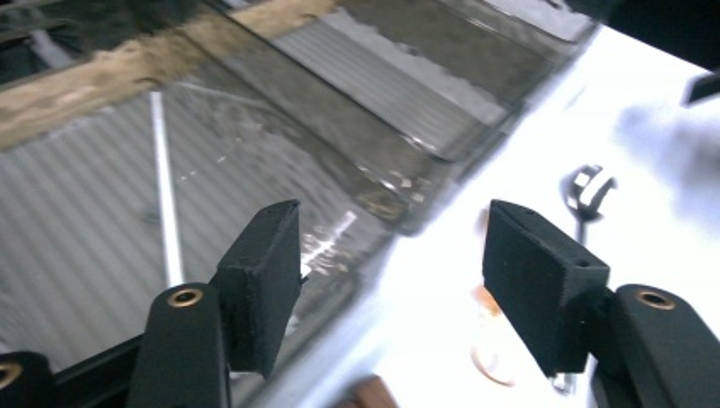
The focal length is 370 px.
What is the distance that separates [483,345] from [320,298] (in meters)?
0.121

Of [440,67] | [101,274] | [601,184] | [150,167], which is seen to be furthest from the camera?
[440,67]

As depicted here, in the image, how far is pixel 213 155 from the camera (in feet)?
0.873

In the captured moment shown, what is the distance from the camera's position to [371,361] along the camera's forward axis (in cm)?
20.1

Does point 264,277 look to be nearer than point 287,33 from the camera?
Yes

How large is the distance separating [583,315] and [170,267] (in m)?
0.211

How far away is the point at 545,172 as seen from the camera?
0.317 meters

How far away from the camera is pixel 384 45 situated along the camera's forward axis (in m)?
0.370

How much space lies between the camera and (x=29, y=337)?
184 millimetres

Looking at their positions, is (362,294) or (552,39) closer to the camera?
(362,294)

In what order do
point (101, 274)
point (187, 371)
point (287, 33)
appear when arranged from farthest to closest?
point (287, 33), point (101, 274), point (187, 371)

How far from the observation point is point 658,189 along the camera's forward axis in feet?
1.054

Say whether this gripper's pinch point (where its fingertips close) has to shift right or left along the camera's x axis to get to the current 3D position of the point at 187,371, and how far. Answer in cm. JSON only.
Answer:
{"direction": "left", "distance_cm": 3.4}

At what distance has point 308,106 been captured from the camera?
24.0 centimetres

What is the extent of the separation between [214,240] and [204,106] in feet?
0.338

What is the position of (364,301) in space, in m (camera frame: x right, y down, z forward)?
(0.003, 0.058, 0.221)

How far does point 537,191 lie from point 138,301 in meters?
0.293

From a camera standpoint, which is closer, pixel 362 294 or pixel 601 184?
pixel 362 294

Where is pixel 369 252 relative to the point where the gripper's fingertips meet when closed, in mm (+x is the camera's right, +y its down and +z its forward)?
(-6, 12, 40)

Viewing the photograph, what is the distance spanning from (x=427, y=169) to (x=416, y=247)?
0.069 metres

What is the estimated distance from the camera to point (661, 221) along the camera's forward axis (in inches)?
11.76

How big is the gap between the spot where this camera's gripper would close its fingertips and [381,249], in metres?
0.045

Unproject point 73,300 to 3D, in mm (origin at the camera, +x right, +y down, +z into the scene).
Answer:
(-154, 52, 197)

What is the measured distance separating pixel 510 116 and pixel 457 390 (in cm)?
16.4

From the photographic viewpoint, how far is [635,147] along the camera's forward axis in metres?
0.352

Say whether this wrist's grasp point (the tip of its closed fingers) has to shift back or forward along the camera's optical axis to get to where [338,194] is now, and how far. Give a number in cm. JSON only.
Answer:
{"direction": "forward", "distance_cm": 9.5}

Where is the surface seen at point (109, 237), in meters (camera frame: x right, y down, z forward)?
(-0.151, 0.020, 0.220)
